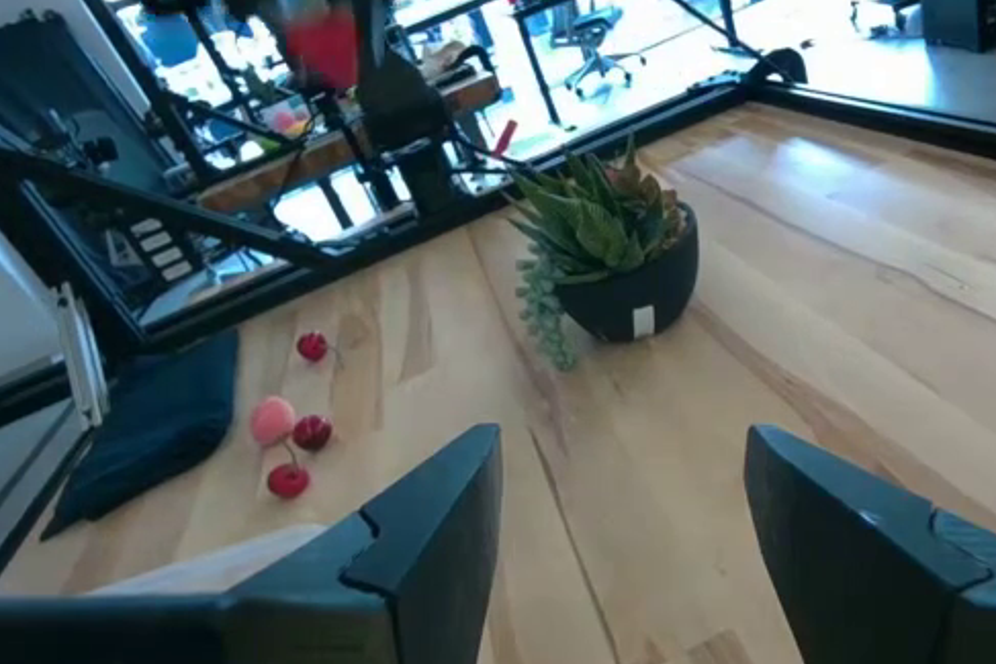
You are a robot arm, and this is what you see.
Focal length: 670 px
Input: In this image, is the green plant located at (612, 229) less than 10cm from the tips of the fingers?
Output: no
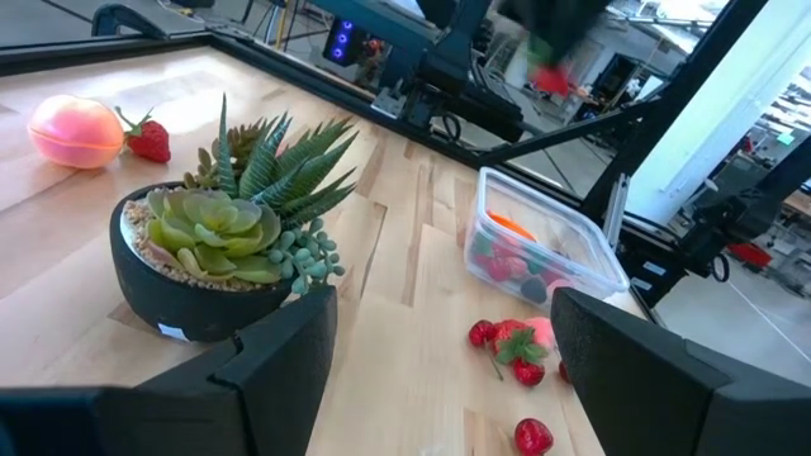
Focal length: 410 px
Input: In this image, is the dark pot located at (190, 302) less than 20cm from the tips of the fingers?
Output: yes
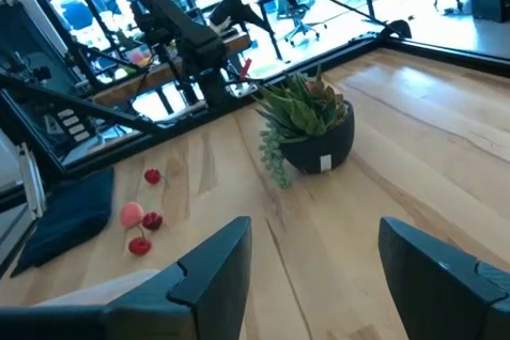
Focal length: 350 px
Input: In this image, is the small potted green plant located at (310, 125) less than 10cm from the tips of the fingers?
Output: no
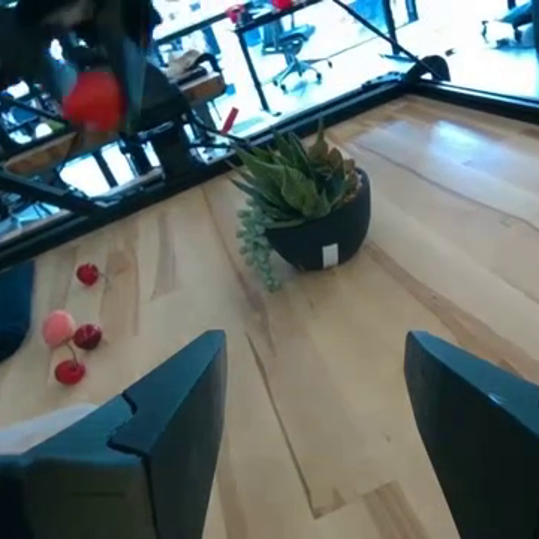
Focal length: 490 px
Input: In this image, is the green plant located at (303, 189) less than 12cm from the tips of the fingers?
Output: no
